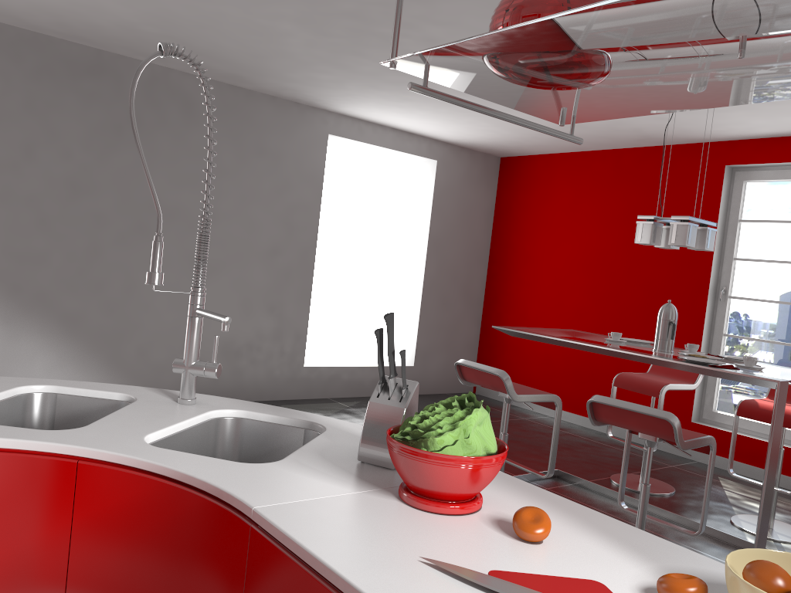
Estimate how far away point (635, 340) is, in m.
4.177
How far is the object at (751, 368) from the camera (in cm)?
334.3
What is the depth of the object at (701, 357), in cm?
358.1
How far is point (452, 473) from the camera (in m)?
1.226
